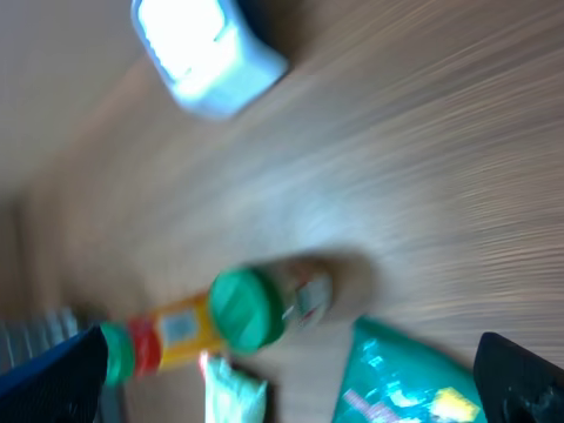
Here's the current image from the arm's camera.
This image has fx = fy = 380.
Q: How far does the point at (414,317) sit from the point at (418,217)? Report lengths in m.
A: 0.08 m
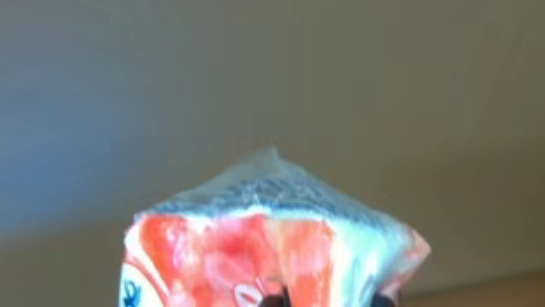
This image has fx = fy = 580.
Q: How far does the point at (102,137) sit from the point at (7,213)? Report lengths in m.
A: 0.07 m
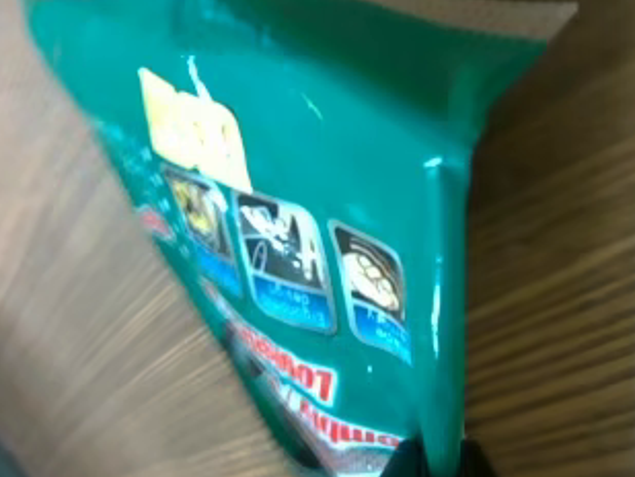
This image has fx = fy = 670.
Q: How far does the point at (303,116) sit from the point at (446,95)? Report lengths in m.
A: 0.02 m
